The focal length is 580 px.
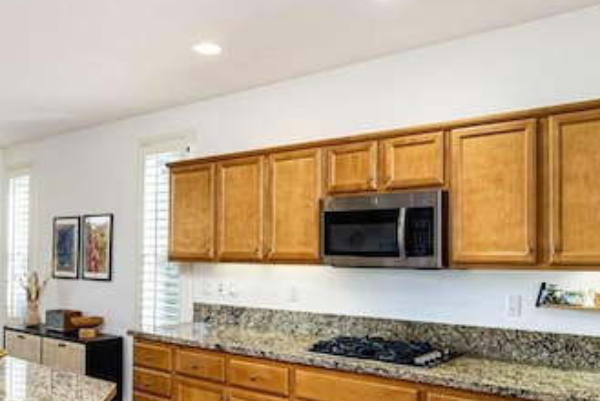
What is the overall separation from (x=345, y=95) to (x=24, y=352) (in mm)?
3912

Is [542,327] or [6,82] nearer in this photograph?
[542,327]

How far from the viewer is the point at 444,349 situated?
3.08 m

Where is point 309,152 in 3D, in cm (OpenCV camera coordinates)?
(6, -28, 352)

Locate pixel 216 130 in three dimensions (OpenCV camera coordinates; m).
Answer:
(-0.64, -0.52, 4.55)

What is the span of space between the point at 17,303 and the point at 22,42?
3.76 meters

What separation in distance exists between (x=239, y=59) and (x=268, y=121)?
2.01 feet

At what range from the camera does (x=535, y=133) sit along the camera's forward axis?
8.84 ft

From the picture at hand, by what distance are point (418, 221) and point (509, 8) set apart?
3.72ft

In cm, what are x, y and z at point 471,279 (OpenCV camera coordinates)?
(94, 44, 311)

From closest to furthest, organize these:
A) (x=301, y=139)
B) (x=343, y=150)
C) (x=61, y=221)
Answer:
(x=343, y=150) < (x=301, y=139) < (x=61, y=221)

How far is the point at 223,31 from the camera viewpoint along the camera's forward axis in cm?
328

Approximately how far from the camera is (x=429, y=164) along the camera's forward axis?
301 cm

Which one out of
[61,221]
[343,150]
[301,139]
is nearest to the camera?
[343,150]

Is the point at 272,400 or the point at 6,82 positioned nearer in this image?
the point at 272,400

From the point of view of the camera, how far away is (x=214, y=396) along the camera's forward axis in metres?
3.43

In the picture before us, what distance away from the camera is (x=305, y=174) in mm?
3530

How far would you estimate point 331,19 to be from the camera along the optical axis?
310 cm

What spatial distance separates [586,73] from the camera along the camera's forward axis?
2.93 m

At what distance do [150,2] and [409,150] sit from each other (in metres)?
1.48

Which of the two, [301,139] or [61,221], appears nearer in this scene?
[301,139]

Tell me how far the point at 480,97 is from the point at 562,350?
142 cm

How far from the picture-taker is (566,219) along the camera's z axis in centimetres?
257
